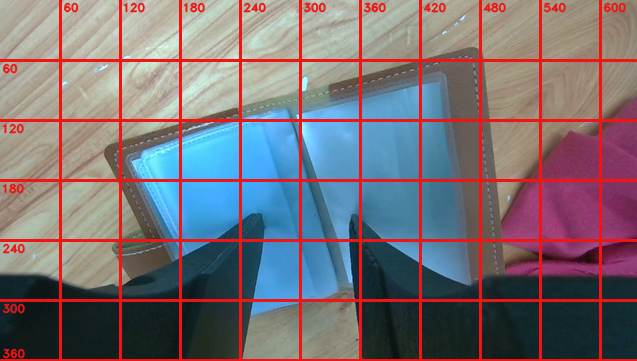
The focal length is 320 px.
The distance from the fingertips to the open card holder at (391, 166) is five centimetres.
